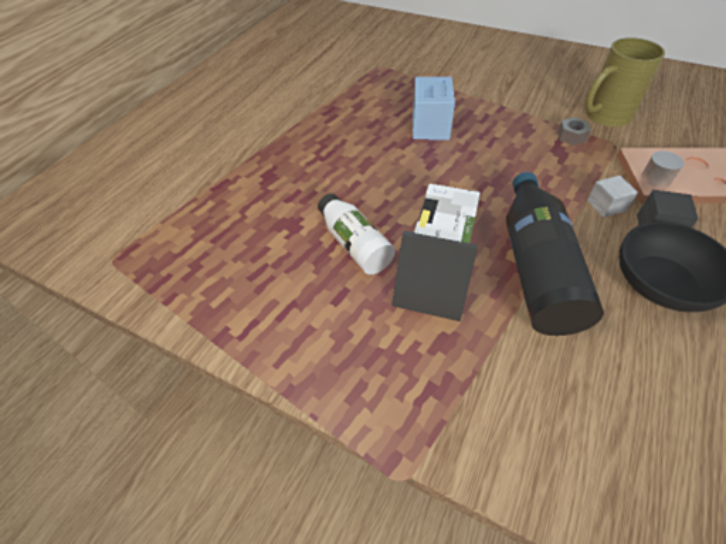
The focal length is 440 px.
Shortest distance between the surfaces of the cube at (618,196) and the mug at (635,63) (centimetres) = 15.3
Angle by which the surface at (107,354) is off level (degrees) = 90
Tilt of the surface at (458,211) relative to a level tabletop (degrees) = 0
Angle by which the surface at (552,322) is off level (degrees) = 90
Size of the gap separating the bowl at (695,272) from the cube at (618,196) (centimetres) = 5.0
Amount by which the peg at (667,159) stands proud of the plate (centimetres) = 3.0
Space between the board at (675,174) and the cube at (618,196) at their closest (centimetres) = 2.8
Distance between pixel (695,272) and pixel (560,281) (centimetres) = 20.2
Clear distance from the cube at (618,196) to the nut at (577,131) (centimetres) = 11.0
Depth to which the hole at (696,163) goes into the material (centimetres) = 0.4
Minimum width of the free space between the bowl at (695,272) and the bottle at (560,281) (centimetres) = 4.5
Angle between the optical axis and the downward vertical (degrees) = 38
